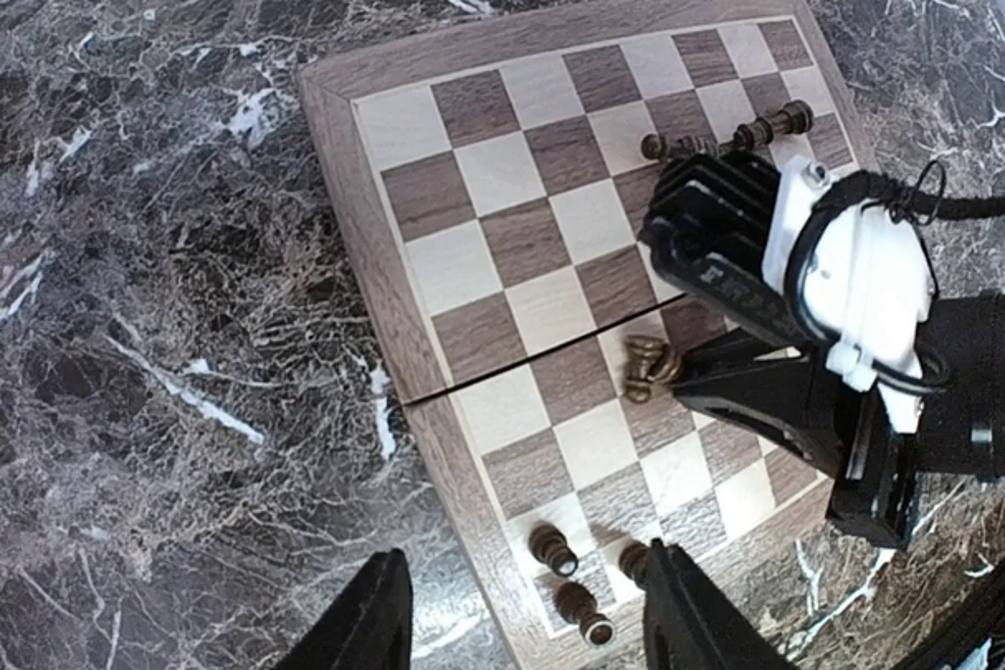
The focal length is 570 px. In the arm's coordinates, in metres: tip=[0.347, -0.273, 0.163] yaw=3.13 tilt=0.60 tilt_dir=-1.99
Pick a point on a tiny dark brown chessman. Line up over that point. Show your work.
Tiny dark brown chessman: at (549, 546)
Going straight down, the gripper lands at: (442, 457)
Error right in the image ≈ 0.040 m
Error up in the image ≈ -0.038 m
Image right, in the arm's axes = (cos(yaw), sin(yaw)) = (cos(3.13), sin(3.13)) = (-1.000, 0.012)
Image up, in the arm's axes = (-sin(yaw), cos(yaw)) = (-0.012, -1.000)
Move = error right * image right + error up * image up = 0.040 * (-1.000, 0.012) + (-0.038) * (-0.012, -1.000) = (-0.040, 0.038) m
Target = tip + move = (0.347, -0.273) + (-0.040, 0.038) = (0.307, -0.235) m
Distance to move = sqrt((-0.040)^2 + 0.038^2) = 0.055 m
Lined up before the move (within 0.02 m)? 0.055 >= 0.02, so no
